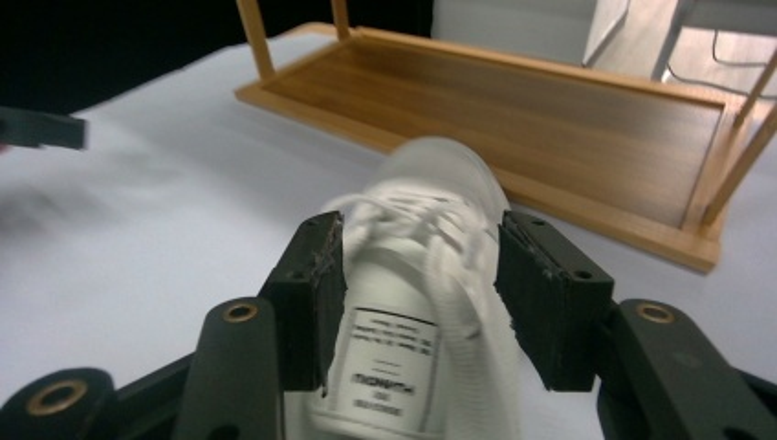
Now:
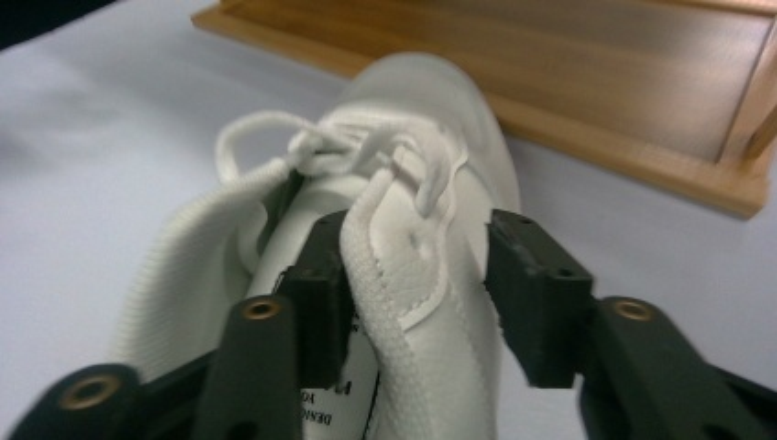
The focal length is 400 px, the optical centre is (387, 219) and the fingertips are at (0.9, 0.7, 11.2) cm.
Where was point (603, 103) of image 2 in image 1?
[587, 176]
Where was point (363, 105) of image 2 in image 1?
[404, 182]
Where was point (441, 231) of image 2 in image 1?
[478, 278]
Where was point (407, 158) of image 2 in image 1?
[448, 227]
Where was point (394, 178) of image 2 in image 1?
[444, 242]
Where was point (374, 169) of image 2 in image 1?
[427, 235]
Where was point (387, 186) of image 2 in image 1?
[442, 247]
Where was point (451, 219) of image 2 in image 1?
[483, 270]
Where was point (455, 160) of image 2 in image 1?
[479, 227]
